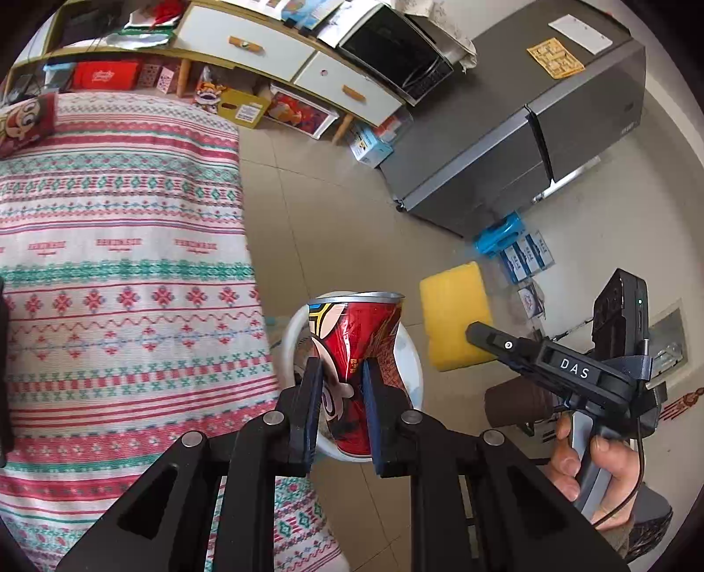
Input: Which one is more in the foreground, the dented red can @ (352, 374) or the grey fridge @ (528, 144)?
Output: The dented red can
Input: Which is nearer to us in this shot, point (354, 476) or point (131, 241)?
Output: Point (131, 241)
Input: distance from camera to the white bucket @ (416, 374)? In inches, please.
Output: 12.7 inches
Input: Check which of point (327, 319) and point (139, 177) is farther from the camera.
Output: Point (139, 177)
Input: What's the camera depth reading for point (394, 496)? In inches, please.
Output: 23.6 inches
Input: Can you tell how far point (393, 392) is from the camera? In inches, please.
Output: 3.8 inches
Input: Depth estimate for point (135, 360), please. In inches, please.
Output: 5.5 inches
